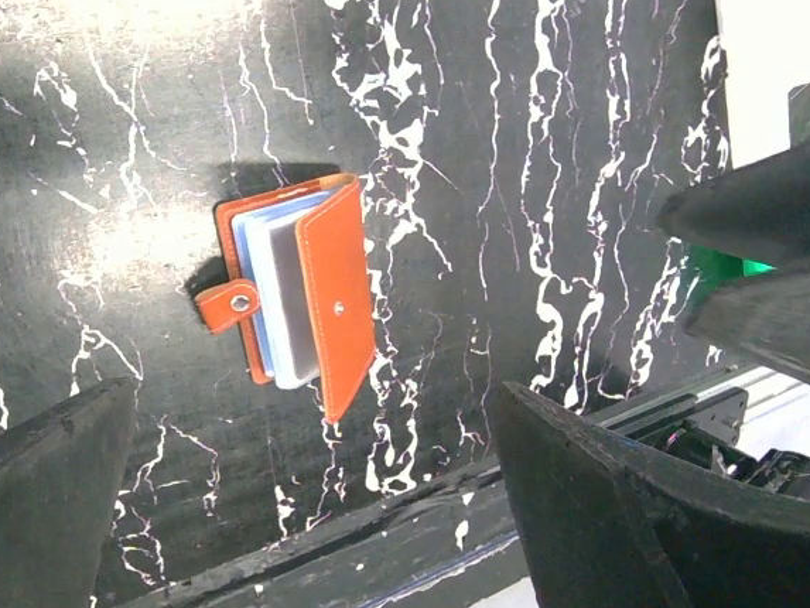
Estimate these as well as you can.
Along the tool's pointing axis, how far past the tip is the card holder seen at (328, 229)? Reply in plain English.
To be level with the card holder seen at (328, 229), the gripper must still advance 13.0 centimetres.
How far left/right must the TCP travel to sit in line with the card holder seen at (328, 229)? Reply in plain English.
I need to move sideways to line up with the card holder seen at (328, 229), and the move is 0.6 centimetres to the right.
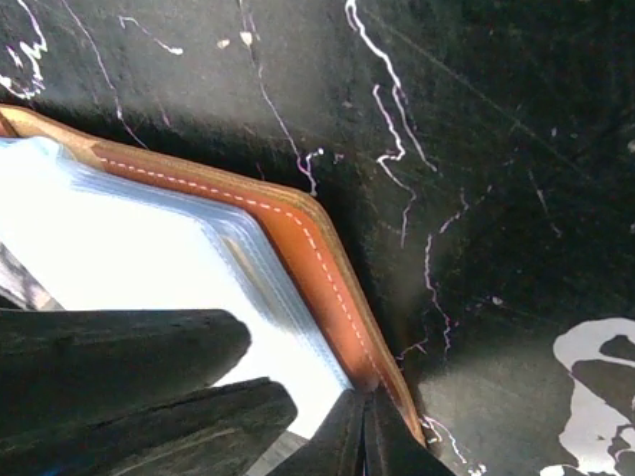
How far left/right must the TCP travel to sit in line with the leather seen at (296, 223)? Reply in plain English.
I need to move sideways to line up with the leather seen at (296, 223), and the move is 1.1 centimetres to the left.
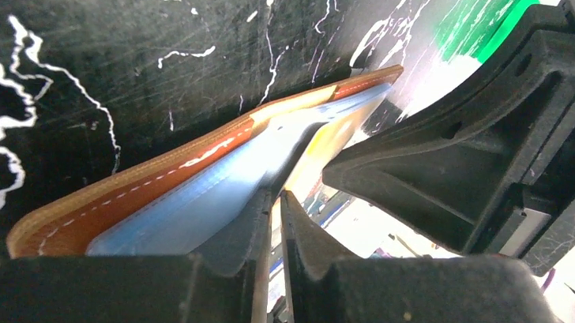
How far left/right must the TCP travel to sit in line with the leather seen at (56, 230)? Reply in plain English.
I need to move sideways to line up with the leather seen at (56, 230), and the move is 4.1 centimetres to the left.
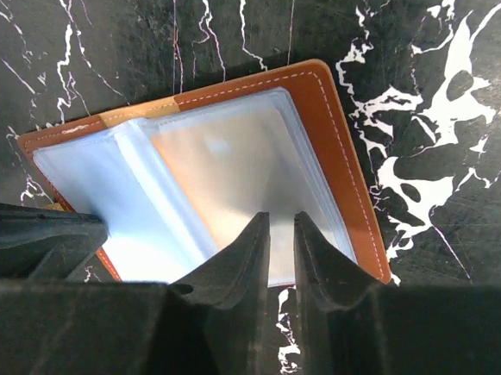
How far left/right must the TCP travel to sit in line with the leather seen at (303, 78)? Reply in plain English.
I need to move sideways to line up with the leather seen at (303, 78), and the move is 0.8 centimetres to the right.
